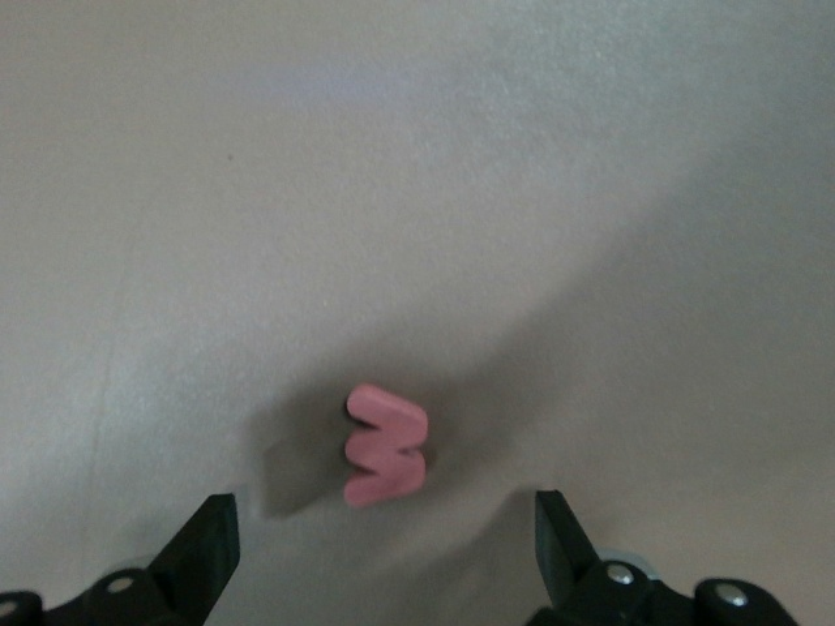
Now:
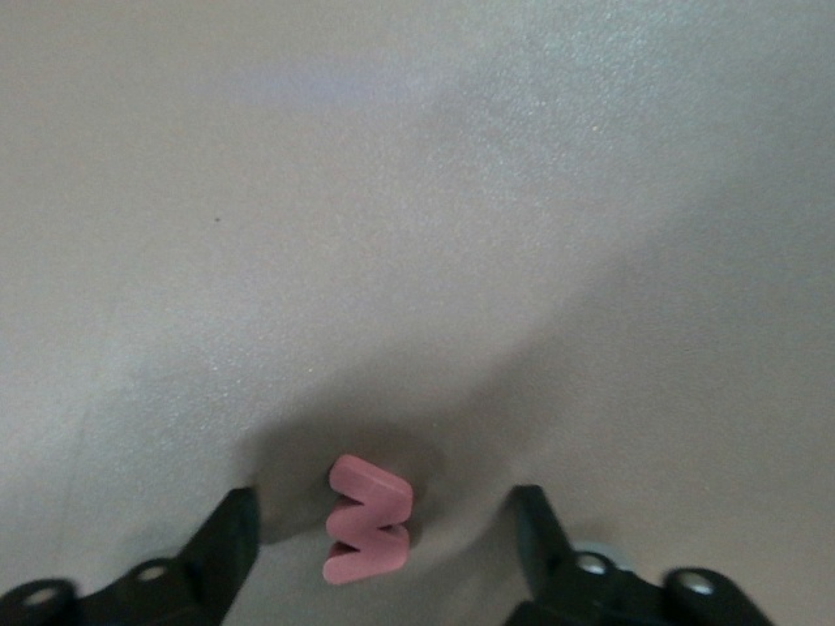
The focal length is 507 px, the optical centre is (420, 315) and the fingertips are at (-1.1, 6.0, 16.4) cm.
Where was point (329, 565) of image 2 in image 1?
[349, 489]
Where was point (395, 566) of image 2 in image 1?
[413, 488]
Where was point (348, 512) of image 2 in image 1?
[366, 437]
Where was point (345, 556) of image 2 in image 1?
[364, 480]
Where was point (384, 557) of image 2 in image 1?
[402, 480]
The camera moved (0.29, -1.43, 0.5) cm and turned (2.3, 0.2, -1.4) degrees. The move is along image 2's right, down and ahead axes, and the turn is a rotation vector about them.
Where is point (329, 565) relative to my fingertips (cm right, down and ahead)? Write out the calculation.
In image 1: (349, 489)
Lens distortion: small
Corrected for the turn = (349, 489) rotated by (-2.3, -0.2, 1.4) degrees = (342, 510)
Parallax in y = 510 - 565 = -55 px
Pixels from centre = 510 - 315 = 195 px
Depth = (focal length * move down - pixels from centre * move ahead) / parallax = (507 * (-1.43) - 195 * 0.5) / (-55) = (-725.01 - 97.5) / (-55) = -822.51 / (-55) = 15.0 cm
Right of the camera = (x - centre x) * depth / focal length = (329 - 420) * 15.0 / 507 = -2.7 cm
Down from the camera = (y - centre y) * depth / focal length = (565 - 315) * 15.0 / 507 = 7.4 cm
Offset = (right, down, depth) - fingertips = (-2.7, 7.4, 15.0) - (-1.1, 6.0, 16.4) = (-1.6, 1.4, -1.4) cm
If I closed now, would that point be between the fingertips? maybe
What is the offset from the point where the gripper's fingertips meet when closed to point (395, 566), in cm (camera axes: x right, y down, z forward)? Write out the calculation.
In image 1: (413, 488)
Lens distortion: small
Corrected for the turn = (413, 488) rotated by (-2.3, -0.2, 1.4) degrees = (407, 511)
Parallax in y = 511 - 566 = -55 px
Pixels from centre = 511 - 315 = 196 px
Depth = (focal length * move down - pixels from centre * move ahead) / parallax = (507 * (-1.43) - 196 * 0.5) / (-55) = (-725.01 - 98) / (-55) = -823.01 / (-55) = 15.0 cm
Right of the camera = (x - centre x) * depth / focal length = (395 - 420) * 15.0 / 507 = -0.7 cm
Down from the camera = (y - centre y) * depth / focal length = (566 - 315) * 15.0 / 507 = 7.4 cm
Offset = (right, down, depth) - fingertips = (-0.7, 7.4, 15.0) - (-1.1, 6.0, 16.4) = (0.4, 1.4, -1.4) cm
If I closed now, would that point be between the fingertips? maybe
